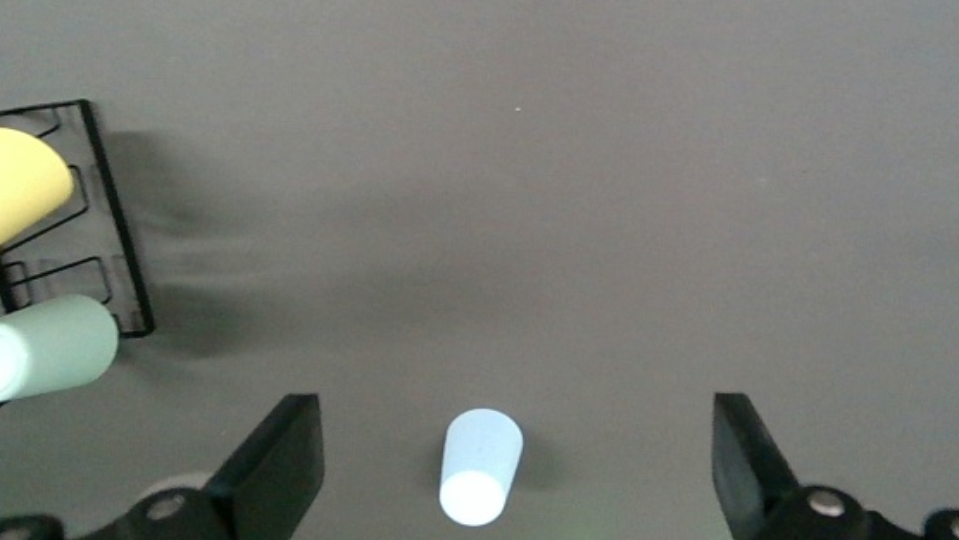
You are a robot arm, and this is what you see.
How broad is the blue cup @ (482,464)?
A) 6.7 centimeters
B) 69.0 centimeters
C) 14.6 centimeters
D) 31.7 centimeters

A)

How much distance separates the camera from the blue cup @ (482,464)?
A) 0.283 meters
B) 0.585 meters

B)

